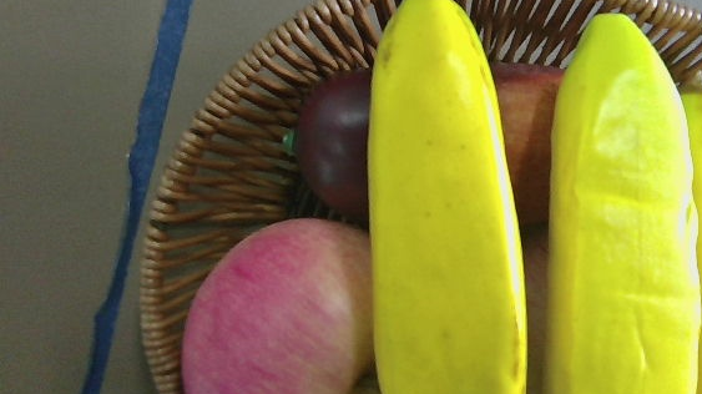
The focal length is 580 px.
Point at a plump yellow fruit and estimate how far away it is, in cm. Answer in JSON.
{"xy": [625, 307], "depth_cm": 13.4}
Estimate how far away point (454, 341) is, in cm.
13.0
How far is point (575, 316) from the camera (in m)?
0.137
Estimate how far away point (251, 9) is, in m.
0.222
